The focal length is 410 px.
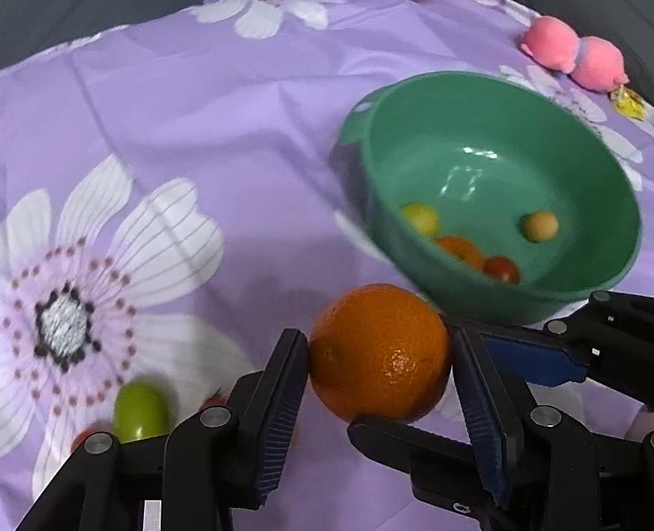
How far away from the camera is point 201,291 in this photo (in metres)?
0.24

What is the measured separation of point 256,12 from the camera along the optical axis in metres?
0.43

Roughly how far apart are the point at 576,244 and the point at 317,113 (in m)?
0.24

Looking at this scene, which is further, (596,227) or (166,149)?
(166,149)

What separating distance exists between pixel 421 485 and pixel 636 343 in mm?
83

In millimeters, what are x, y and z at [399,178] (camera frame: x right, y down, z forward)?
(55, -67, 308)

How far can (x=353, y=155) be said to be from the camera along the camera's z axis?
330mm

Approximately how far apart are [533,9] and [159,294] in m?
0.79

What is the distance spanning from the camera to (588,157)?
10.78 inches

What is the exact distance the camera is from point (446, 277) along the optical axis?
0.21m

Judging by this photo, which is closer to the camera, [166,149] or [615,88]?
[166,149]

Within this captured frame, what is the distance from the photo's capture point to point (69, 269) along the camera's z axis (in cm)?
22.3

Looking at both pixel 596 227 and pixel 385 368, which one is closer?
pixel 385 368

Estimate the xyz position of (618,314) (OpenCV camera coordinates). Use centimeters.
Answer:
(10.3, 2.0, 12.2)

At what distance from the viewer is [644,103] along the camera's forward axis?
52.6cm

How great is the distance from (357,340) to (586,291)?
14.8cm

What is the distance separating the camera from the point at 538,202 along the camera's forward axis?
31.7 cm

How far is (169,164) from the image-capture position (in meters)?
0.28

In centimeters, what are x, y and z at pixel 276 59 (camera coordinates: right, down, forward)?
(-5.7, -20.9, 38.6)

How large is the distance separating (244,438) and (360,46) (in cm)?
41.0

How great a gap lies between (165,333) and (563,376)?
0.676ft

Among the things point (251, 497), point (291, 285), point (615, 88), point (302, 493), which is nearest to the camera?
point (251, 497)

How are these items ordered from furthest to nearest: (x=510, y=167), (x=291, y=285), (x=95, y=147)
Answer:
(x=510, y=167) → (x=95, y=147) → (x=291, y=285)
